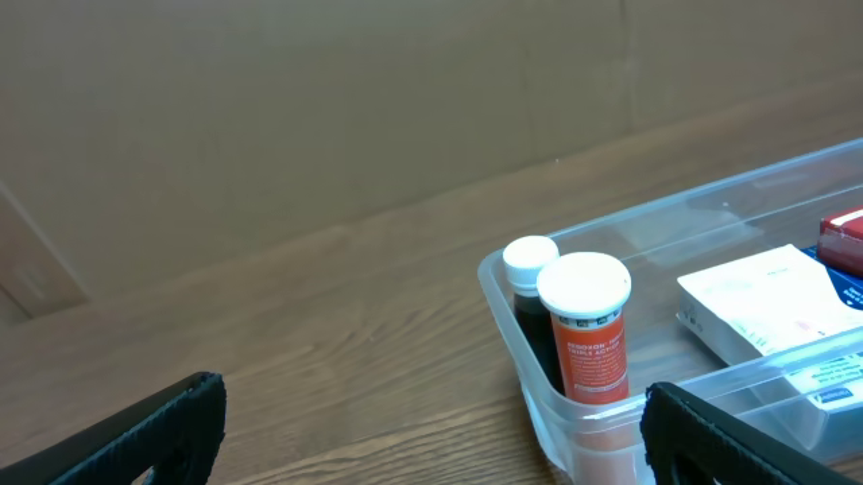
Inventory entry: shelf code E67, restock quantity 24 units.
Is the orange-labelled bottle at (588, 334) to your left, gripper-wise?
No
What's the approach distance from the fingertips to the orange-labelled bottle at (588, 334)?
Close to 5.4 cm.
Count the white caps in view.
Two white caps
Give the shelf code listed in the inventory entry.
The shelf code is E67.
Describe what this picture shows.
Two dark gripper fingers are in front of a wooden surface, where a clear plastic bin holds an orange-labelled tube, a dark bottle with a white cap, and some small boxes.
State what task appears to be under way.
A gripper seems to be picking items from, or placing them into, a clear plastic bin.
